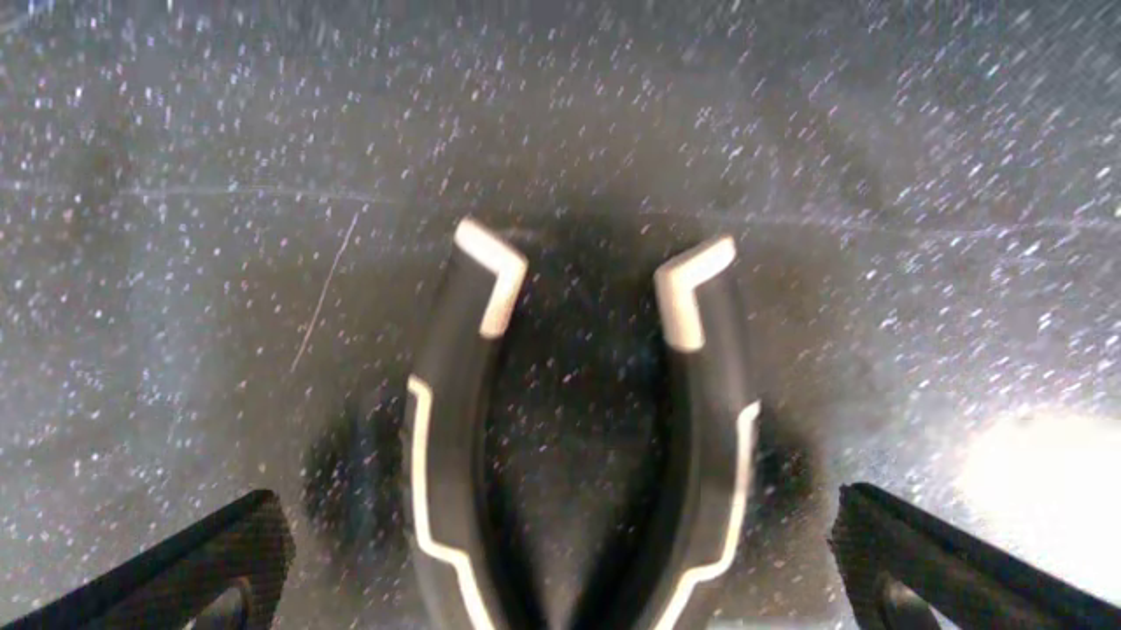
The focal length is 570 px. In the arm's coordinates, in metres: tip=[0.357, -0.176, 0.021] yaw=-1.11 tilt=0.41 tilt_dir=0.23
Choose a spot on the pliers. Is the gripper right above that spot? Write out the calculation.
Pliers: at (452, 420)
Where the gripper would land: (548, 507)
Offset right in the picture ≈ -0.016 m
Offset up in the picture ≈ 0.020 m
Picture right, in the arm's axes = (cos(yaw), sin(yaw)) = (cos(-1.11), sin(-1.11)) = (0.445, -0.896)
Picture up, in the arm's axes = (-sin(yaw), cos(yaw)) = (0.896, 0.445)
Move = offset right · picture right + offset up · picture up = -0.016 · (0.445, -0.896) + 0.020 · (0.896, 0.445) = (0.011, 0.023) m
Goal = tip + move = (0.357, -0.176) + (0.011, 0.023) = (0.368, -0.153) m
Distance to move = √(0.011² + 0.023²) = 0.025 m
Lined up (within 0.02 m)? 0.025 ≥ 0.02, so no
